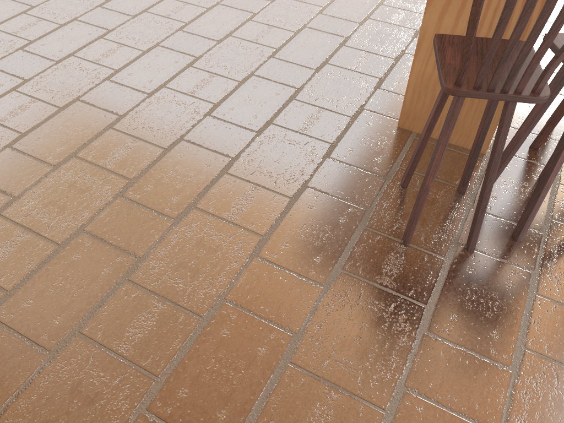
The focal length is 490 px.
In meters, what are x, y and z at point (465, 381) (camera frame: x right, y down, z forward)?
(0.71, 0.66, 1.90)

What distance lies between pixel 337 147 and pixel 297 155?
0.82 feet

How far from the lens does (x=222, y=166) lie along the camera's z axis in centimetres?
272

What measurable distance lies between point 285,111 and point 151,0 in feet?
6.35

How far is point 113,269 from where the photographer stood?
223 centimetres

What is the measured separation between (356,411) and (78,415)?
3.34 feet

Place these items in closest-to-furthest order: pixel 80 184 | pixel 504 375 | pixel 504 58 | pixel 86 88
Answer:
1. pixel 504 58
2. pixel 504 375
3. pixel 80 184
4. pixel 86 88

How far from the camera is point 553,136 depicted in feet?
9.73

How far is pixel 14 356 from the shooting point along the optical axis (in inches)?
76.0

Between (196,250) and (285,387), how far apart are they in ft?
2.56

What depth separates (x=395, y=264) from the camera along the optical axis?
7.48ft

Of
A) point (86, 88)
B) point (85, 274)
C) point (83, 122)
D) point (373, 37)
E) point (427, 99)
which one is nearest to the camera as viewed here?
point (85, 274)

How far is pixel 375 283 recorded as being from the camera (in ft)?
7.22

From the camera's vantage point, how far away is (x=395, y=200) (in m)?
2.57

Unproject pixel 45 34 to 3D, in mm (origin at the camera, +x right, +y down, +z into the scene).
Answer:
(-1796, -1343, 3716)

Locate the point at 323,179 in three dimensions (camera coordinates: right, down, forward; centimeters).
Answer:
(22, -18, 267)

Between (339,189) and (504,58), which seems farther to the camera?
(339,189)

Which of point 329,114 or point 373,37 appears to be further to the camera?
point 373,37

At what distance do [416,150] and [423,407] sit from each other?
3.95ft

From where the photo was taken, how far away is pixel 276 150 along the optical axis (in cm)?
283

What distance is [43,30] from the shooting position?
3768 millimetres

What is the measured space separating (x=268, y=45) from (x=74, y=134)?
1.57 meters

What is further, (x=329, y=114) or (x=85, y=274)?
(x=329, y=114)
